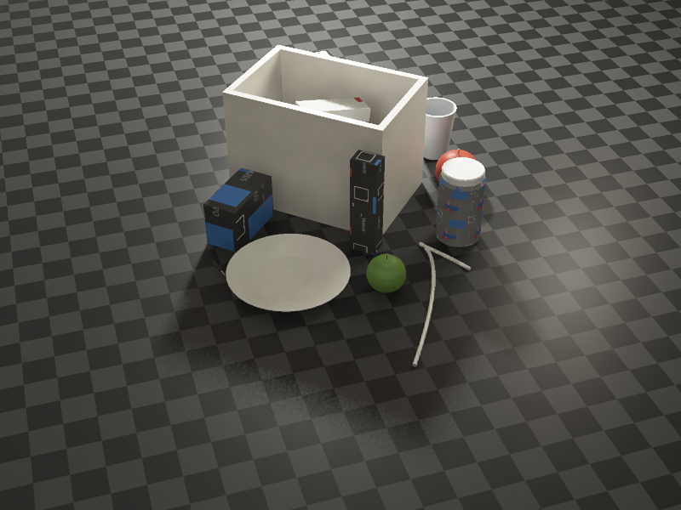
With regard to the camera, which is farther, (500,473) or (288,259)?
(288,259)

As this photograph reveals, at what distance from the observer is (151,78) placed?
2.237 m

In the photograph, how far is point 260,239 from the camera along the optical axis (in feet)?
5.692

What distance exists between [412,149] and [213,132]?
46.7cm

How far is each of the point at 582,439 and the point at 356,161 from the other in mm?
562

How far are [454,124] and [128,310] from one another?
819 mm

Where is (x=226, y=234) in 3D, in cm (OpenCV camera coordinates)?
(-19.5, -3.6, 172.3)

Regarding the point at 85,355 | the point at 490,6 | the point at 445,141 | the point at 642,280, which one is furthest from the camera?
the point at 490,6

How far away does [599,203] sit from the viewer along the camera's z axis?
185.3 cm

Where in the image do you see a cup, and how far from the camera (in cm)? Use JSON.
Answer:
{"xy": [438, 127], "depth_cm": 191.6}

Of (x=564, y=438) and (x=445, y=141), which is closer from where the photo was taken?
(x=564, y=438)

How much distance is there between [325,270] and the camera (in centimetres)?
168.9

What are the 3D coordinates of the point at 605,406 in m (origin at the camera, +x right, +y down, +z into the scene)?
(0.381, 0.218, 1.451)

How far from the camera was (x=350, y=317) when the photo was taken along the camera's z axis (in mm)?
1604

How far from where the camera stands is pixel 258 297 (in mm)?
1627

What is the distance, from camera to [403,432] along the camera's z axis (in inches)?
55.61

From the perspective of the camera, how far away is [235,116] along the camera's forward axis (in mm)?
1754

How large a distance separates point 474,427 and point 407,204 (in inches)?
21.68
